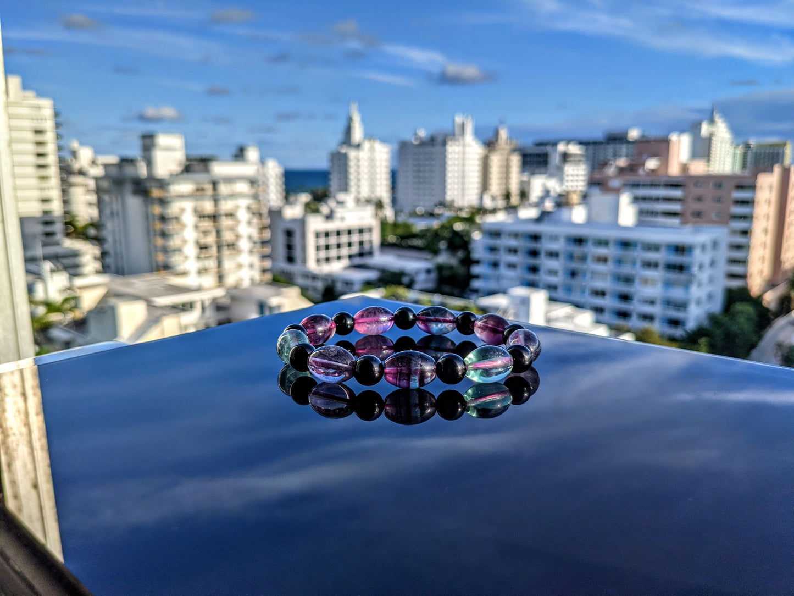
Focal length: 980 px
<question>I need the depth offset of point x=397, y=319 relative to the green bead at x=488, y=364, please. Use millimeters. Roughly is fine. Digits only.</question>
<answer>55</answer>
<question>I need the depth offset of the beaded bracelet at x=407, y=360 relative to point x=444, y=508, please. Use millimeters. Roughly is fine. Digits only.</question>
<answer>55</answer>
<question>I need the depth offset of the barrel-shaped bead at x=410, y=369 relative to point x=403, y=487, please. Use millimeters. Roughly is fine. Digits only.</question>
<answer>48</answer>
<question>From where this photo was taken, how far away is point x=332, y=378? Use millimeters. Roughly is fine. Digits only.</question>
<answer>251</answer>
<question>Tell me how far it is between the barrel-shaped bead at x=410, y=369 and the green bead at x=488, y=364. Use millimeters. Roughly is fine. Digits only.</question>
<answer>22</answer>
